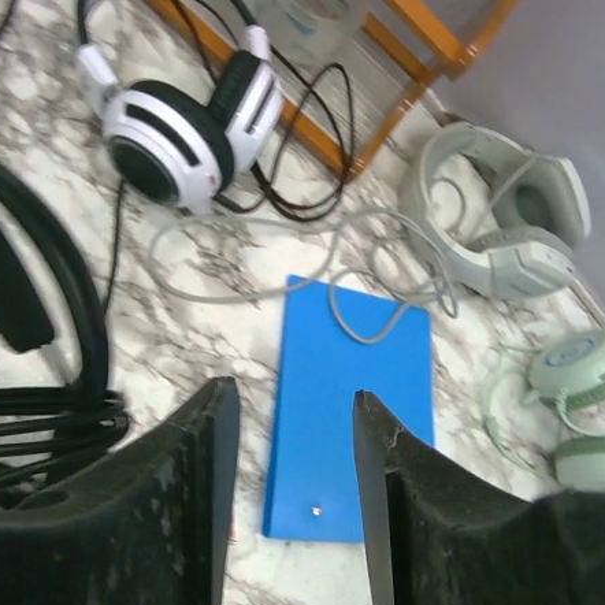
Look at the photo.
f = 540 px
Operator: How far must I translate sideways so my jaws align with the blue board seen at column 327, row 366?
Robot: right by 1.9 centimetres
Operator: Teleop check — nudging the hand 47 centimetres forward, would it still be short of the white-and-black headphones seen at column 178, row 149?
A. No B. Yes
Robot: A
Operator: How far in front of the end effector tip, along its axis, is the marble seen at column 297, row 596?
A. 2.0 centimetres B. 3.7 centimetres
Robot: B
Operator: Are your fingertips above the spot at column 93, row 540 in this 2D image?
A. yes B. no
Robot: A
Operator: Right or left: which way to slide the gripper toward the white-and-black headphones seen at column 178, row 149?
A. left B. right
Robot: A
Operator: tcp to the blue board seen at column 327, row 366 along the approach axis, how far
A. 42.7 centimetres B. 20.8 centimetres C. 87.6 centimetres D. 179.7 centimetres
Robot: B
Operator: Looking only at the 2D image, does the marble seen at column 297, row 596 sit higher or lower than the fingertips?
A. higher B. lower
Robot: B
